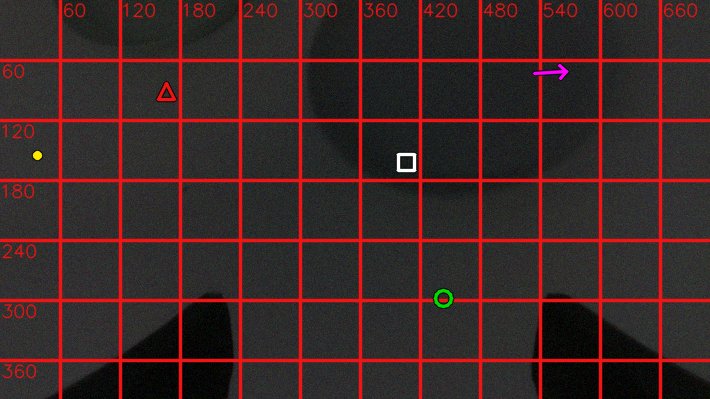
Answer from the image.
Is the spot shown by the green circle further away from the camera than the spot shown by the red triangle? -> No
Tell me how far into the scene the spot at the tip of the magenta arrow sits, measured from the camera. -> 0.302 m
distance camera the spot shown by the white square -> 0.306 m
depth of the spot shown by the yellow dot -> 0.377 m
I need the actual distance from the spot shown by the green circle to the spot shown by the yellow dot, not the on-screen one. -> 0.315 m
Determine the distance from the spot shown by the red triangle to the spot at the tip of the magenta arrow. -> 0.274 m
